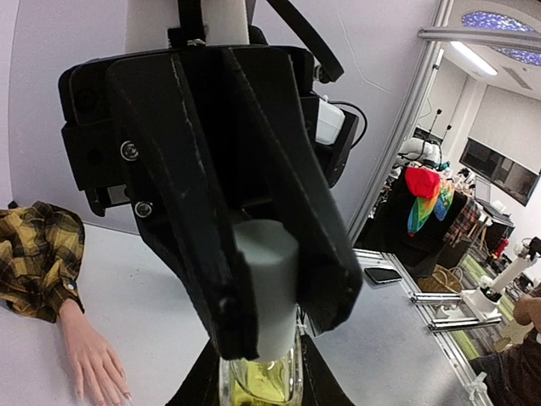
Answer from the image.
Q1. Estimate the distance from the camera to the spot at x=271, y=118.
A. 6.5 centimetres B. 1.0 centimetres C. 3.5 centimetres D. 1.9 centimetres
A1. A

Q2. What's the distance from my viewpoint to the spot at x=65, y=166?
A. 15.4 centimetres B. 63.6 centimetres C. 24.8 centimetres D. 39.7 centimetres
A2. B

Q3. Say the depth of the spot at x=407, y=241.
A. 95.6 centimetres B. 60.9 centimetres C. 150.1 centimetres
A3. C

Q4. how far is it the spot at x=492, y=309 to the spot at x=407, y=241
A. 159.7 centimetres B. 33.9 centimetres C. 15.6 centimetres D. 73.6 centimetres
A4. D

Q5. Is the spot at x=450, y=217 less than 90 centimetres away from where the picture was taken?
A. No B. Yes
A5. A

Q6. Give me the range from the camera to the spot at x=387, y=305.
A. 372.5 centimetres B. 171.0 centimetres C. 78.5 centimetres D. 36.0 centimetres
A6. C

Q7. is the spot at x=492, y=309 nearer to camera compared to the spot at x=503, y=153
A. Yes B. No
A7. A

